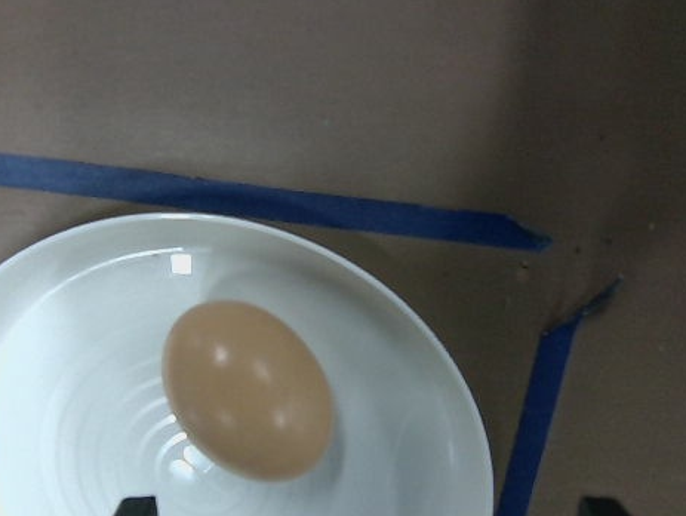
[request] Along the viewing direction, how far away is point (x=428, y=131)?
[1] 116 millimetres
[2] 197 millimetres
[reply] 2
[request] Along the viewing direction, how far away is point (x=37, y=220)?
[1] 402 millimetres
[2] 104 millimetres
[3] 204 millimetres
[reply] 3
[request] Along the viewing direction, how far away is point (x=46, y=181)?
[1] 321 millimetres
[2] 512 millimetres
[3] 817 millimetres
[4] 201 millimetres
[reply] 4
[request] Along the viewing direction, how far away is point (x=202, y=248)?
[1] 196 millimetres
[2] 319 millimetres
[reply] 1
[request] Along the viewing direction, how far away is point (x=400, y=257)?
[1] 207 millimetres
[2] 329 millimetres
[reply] 1
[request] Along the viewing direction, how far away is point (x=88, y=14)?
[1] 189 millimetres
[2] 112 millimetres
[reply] 1
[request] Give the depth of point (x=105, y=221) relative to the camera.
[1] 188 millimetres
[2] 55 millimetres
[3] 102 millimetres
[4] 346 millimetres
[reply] 1
